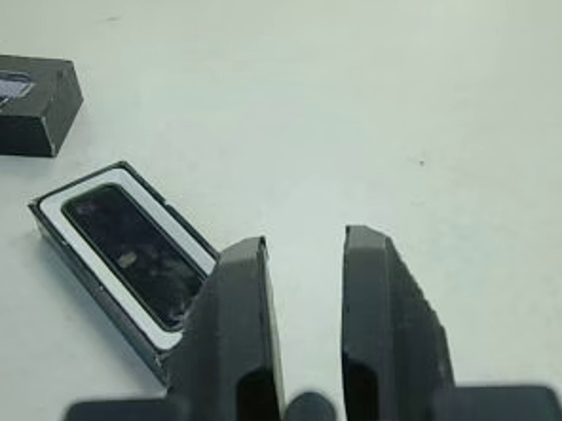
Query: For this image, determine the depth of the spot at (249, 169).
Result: 12.6 inches
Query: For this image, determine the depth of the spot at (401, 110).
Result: 14.3 inches
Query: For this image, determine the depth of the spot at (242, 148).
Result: 13.1 inches
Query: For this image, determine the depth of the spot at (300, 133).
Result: 13.5 inches
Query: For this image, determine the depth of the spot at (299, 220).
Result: 11.6 inches
